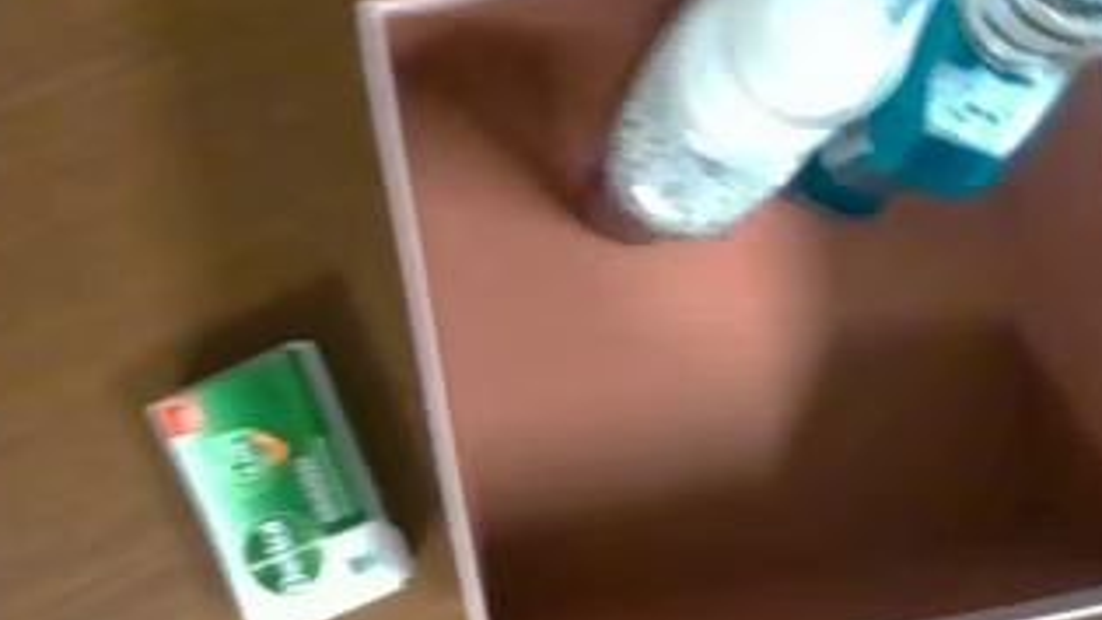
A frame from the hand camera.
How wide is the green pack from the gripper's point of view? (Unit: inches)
About 2.2 in.
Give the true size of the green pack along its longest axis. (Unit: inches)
About 3.5 in.
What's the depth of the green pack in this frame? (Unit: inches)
About 14.6 in.
